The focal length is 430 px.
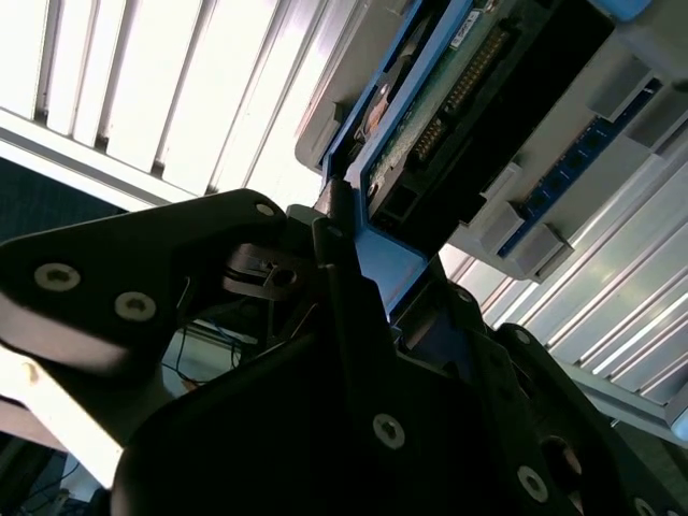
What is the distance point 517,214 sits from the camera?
0.29 meters

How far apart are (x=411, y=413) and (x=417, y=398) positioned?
13 mm

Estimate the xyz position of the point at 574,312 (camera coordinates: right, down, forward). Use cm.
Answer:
(19.7, 4.9, 35.9)

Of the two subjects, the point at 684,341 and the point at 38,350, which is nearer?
the point at 38,350

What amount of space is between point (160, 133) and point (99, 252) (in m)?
0.24

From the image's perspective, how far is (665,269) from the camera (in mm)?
334

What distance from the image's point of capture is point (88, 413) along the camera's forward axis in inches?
2.48

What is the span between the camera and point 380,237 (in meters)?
0.12

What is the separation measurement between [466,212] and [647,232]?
10.96 inches

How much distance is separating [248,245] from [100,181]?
258 millimetres

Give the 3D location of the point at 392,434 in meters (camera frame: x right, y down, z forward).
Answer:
(0.008, 0.028, 0.066)

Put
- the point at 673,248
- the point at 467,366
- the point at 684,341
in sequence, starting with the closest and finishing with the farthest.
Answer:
the point at 467,366 → the point at 673,248 → the point at 684,341

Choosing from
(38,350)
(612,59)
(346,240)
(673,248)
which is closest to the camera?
(38,350)

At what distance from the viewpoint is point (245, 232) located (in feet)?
0.34

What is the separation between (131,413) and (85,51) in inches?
10.90

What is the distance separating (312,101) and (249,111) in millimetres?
41

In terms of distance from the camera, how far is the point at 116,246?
0.263ft

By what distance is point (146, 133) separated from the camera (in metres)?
0.29

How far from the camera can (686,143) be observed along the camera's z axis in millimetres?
280

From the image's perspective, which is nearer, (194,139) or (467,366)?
(467,366)

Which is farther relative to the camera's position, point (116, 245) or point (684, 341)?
point (684, 341)

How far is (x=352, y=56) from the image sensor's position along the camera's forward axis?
25.2cm

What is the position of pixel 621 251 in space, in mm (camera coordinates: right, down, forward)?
(216, -3, 326)
